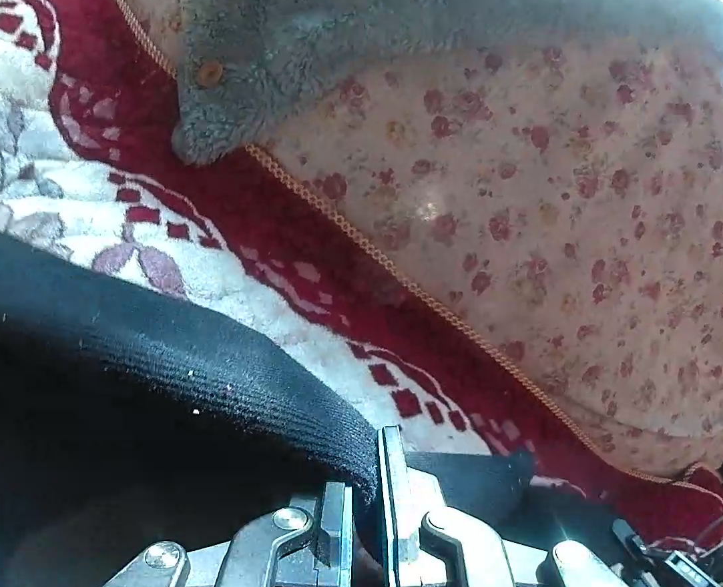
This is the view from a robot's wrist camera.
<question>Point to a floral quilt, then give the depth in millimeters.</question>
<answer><601, 227>, 399 millimetres</answer>
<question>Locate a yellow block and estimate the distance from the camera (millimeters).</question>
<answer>Yellow block not visible</answer>
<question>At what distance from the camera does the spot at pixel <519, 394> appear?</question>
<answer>Approx. 431 millimetres</answer>
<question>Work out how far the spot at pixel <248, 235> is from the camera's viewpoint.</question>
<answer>Approx. 350 millimetres</answer>
